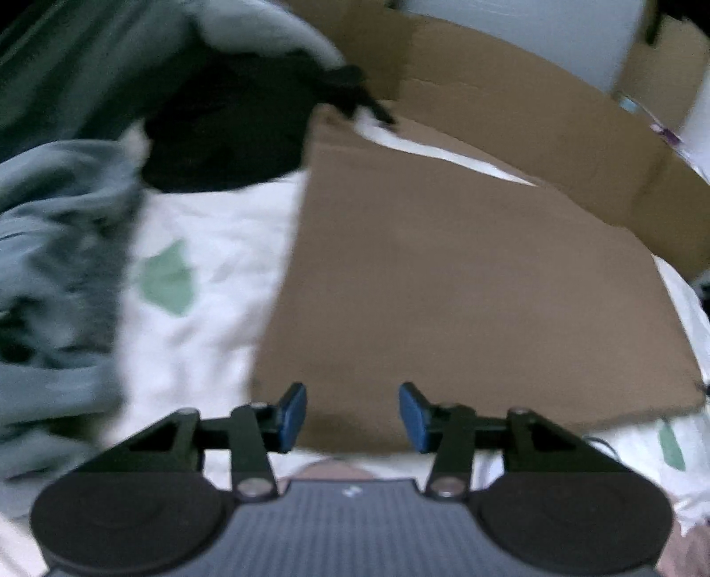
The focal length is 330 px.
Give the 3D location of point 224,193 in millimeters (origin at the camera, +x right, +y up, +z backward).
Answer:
(-123, 101, -284)

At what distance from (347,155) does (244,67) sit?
0.170 metres

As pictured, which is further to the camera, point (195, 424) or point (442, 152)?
point (442, 152)

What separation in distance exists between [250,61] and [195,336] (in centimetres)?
32.4

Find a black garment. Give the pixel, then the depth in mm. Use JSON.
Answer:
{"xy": [221, 133], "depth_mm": 281}

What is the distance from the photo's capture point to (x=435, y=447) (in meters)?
0.088

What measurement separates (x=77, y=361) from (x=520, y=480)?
0.698 feet

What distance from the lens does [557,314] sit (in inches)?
10.66

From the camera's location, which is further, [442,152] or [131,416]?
[442,152]

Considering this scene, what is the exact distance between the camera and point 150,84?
0.261 metres

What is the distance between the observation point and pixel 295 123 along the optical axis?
0.309 metres

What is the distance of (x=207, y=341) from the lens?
186 millimetres

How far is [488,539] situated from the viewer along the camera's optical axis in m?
0.038

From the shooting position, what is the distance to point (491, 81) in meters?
0.470

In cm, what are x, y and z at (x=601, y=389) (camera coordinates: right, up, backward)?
(22.0, -7.9, -22.2)

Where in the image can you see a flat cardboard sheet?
[467,284]

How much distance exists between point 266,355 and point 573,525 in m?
0.182

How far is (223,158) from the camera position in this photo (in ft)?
0.924

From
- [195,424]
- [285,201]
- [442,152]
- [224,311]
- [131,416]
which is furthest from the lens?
[442,152]
